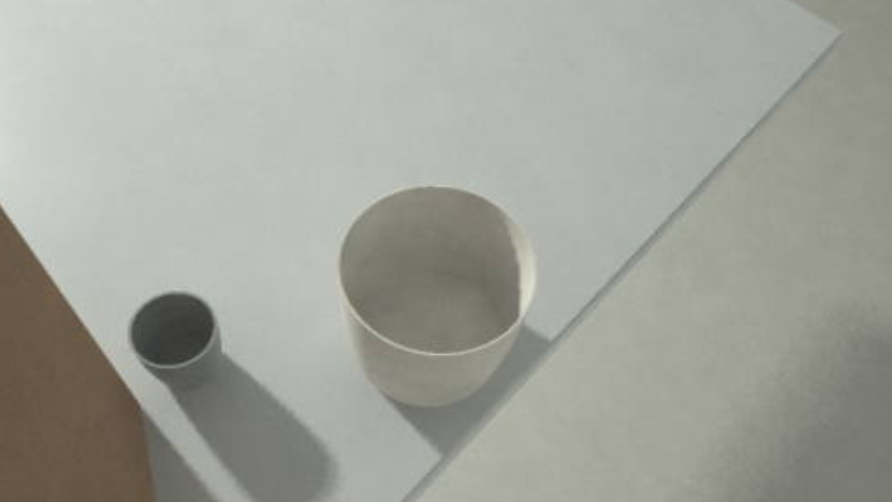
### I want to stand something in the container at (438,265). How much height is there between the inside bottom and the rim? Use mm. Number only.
80

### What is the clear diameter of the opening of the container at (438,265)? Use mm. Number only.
104

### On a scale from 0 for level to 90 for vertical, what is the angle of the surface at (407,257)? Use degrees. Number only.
83

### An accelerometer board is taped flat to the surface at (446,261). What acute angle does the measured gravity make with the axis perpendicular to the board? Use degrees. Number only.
82

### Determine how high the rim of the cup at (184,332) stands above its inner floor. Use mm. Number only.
44

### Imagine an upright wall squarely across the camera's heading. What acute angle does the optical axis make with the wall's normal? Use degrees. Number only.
56

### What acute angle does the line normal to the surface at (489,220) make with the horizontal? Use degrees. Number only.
1

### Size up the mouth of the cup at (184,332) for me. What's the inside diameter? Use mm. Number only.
45

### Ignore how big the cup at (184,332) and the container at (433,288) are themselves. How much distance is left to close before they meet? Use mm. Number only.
69

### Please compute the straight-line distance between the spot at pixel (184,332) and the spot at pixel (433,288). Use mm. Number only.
156

